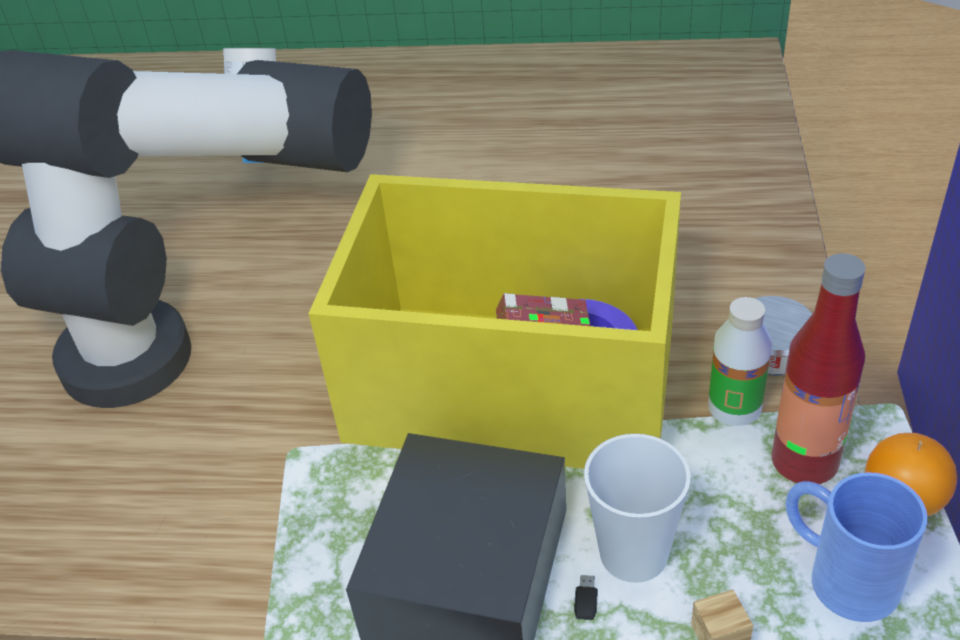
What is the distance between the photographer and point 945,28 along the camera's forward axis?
2.833m

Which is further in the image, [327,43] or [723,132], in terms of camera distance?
[327,43]

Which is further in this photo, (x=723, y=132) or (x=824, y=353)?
(x=723, y=132)

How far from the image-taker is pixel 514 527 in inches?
34.17

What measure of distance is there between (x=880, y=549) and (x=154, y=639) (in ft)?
1.912

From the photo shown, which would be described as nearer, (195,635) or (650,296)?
(195,635)

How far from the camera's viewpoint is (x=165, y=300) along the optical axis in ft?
3.992

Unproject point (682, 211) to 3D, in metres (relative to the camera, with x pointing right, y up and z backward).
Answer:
(0.234, 0.125, -1.263)

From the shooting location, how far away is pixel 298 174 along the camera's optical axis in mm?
1373

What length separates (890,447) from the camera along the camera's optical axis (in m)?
0.915

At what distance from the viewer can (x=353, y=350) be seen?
37.38 inches

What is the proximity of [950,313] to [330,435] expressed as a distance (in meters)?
1.079

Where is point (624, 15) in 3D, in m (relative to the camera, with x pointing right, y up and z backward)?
(0.202, 0.425, -1.523)

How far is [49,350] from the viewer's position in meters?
1.171

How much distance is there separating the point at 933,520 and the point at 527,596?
1.215ft

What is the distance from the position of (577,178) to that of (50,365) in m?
0.636

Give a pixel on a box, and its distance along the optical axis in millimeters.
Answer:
(460,544), 860 millimeters

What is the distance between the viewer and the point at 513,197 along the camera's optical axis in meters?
1.038

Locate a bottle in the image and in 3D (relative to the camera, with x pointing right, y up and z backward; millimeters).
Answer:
(740, 364), at (231, -39, -968)
